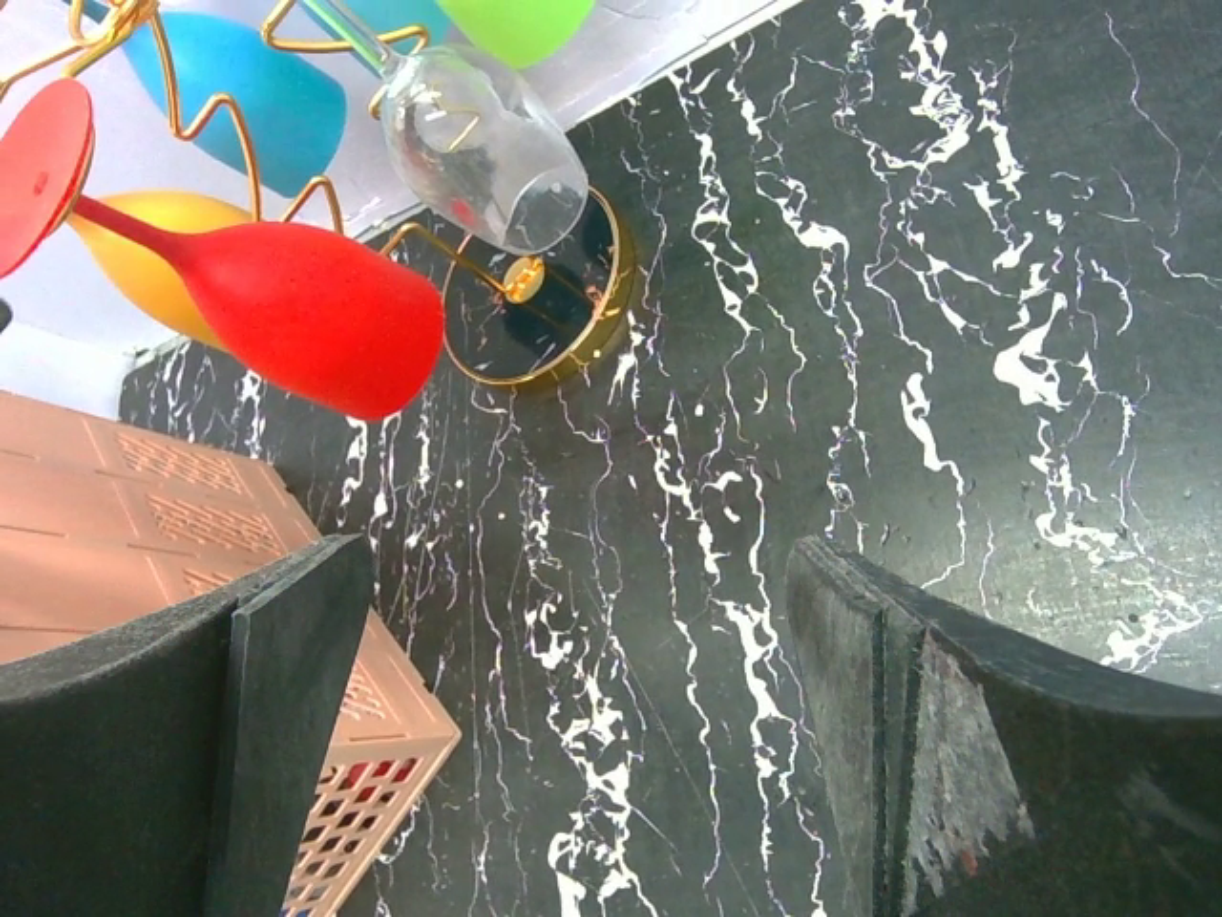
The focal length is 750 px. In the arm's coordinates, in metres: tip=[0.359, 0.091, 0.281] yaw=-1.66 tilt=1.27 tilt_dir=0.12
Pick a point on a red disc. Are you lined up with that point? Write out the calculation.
Red disc: at (48, 142)
Spot straight below the gripper: (887, 645)
Error right in the image ~ -0.189 m
Error up in the image ~ 0.157 m
Image right, in the arm's axes = (cos(yaw), sin(yaw)) = (cos(-1.66), sin(-1.66)) = (-0.089, -0.996)
Image up, in the arm's axes = (-sin(yaw), cos(yaw)) = (0.996, -0.089)
Move = error right * image right + error up * image up = -0.189 * (-0.089, -0.996) + 0.157 * (0.996, -0.089) = (0.173, 0.174) m
Target = tip + move = (0.359, 0.091) + (0.173, 0.174) = (0.532, 0.265) m
Distance to move = sqrt(0.173**2 + 0.174**2) = 0.245 m
Lined up (within 0.02 m)? 0.245 >= 0.02, so no
